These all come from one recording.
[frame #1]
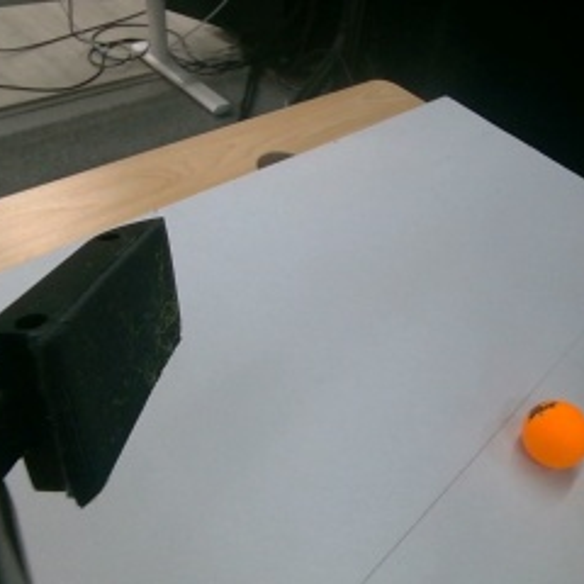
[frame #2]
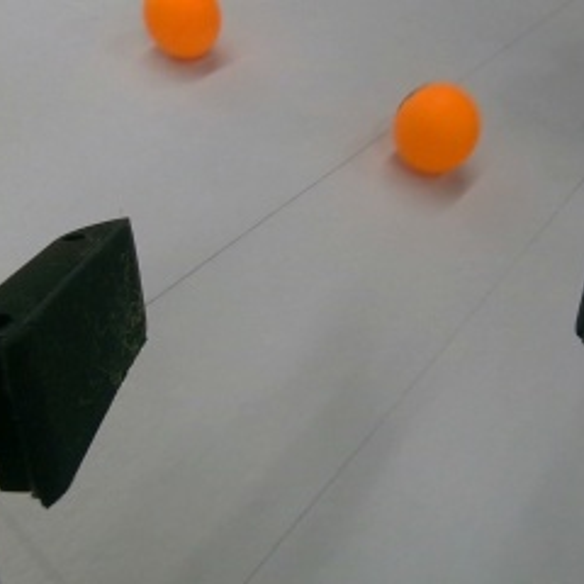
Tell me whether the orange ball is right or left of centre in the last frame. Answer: right
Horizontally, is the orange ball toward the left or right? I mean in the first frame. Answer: right
